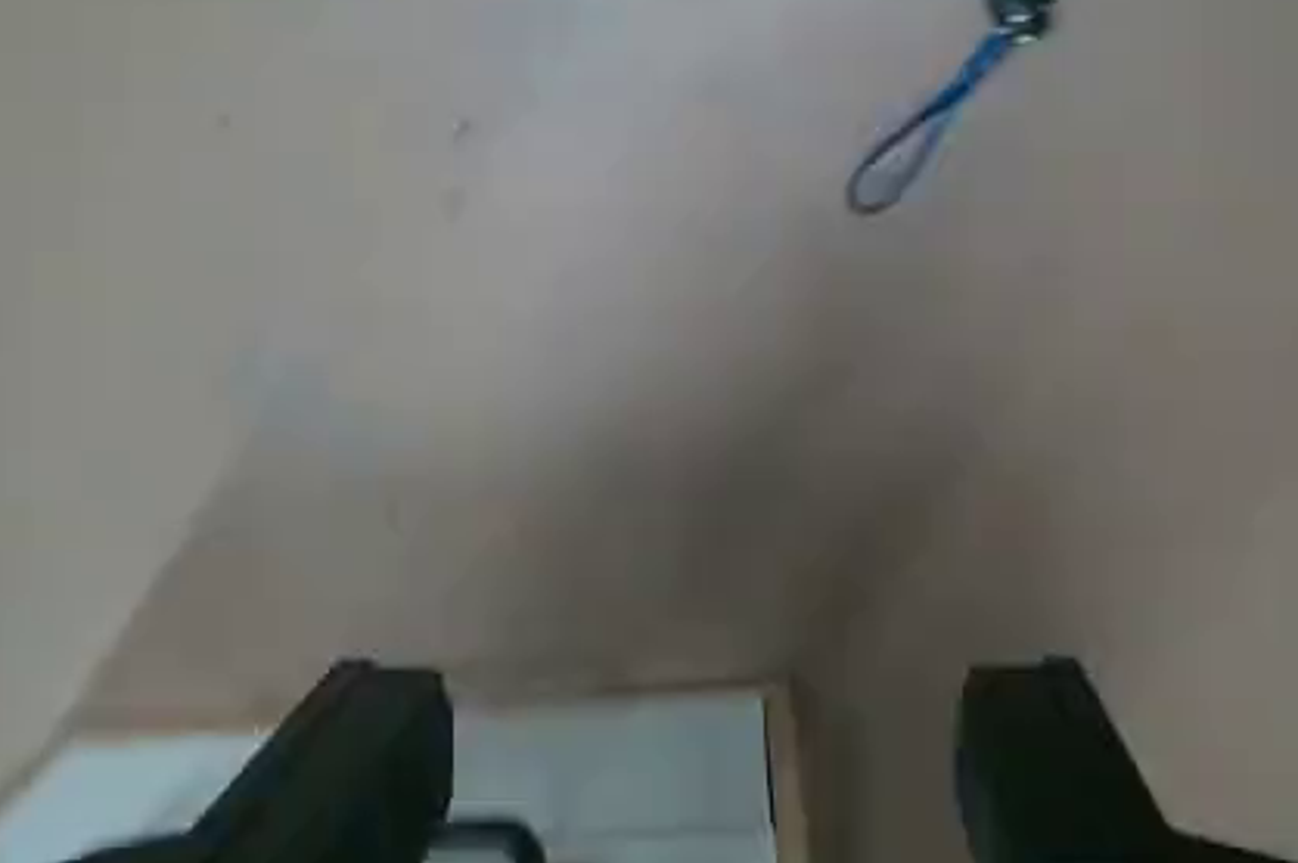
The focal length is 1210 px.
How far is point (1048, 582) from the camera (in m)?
0.575
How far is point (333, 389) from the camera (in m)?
0.540
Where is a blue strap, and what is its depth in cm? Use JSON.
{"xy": [895, 159], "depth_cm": 53.4}
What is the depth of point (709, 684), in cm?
57.2
